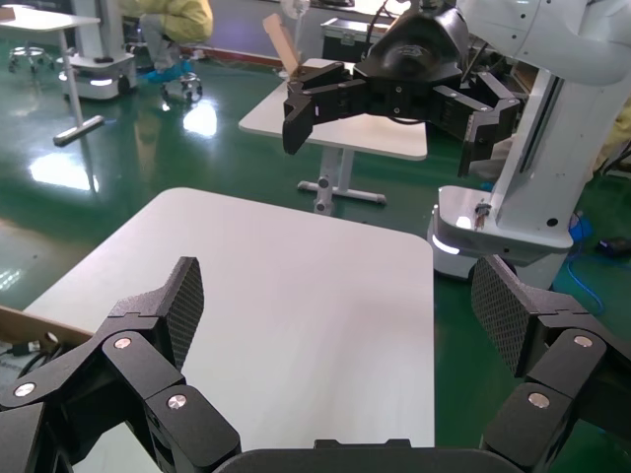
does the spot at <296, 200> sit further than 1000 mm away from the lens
yes

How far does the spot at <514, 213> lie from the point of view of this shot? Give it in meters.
I'd estimate 1.661 m.

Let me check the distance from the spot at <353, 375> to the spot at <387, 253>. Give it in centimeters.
Roughly 29.9 cm.

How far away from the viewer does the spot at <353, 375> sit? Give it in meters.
Maybe 0.556 m.

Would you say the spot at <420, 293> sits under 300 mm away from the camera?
no

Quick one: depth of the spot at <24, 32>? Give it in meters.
2.193 m or so.

